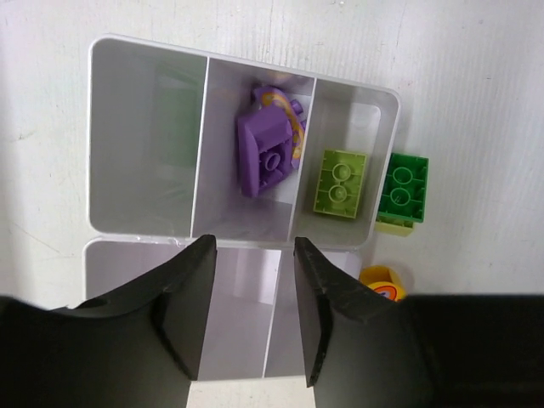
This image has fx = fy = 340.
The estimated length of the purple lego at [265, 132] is 5.6 cm.
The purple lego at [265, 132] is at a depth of 21.5 cm.
